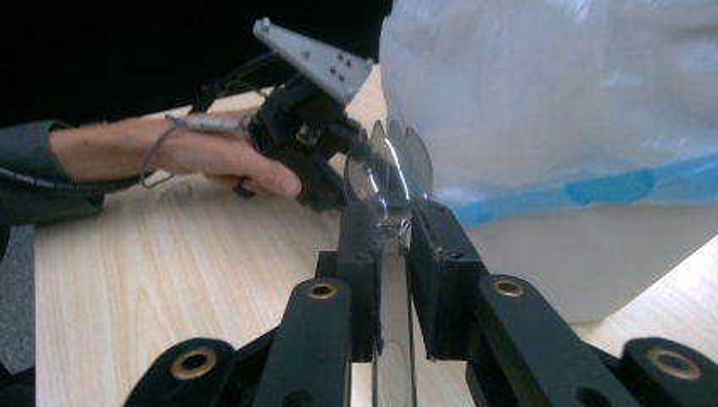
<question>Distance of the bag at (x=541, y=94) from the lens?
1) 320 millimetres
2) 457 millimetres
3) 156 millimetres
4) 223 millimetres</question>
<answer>3</answer>
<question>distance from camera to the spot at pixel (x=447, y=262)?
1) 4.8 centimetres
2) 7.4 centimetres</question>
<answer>2</answer>
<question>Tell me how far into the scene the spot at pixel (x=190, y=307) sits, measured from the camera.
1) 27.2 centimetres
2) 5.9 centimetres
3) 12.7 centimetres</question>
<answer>1</answer>
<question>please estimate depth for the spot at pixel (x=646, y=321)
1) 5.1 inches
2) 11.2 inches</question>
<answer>2</answer>
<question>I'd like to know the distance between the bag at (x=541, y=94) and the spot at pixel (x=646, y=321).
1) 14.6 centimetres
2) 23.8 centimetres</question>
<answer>2</answer>
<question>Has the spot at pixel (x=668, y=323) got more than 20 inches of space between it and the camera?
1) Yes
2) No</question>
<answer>2</answer>
